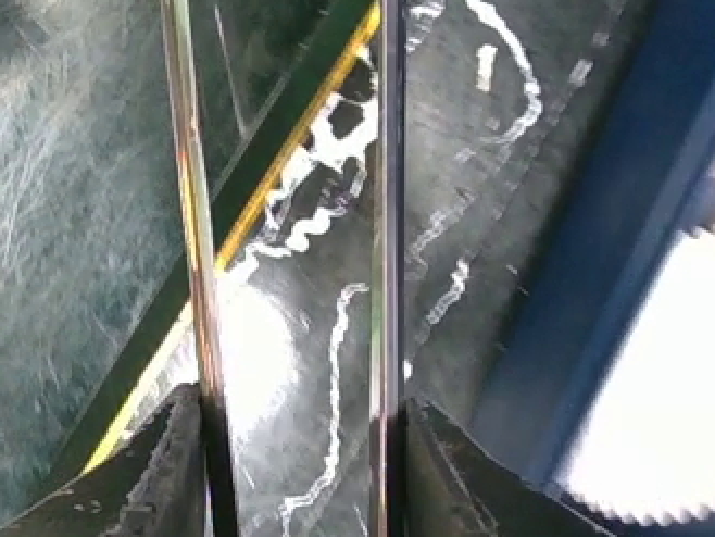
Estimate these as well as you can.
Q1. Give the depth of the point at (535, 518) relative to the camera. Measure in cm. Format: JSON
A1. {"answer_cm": 8.9}

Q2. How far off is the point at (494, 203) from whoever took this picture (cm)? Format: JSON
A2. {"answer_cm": 23.0}

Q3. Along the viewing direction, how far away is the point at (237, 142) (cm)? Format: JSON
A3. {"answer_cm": 21.8}

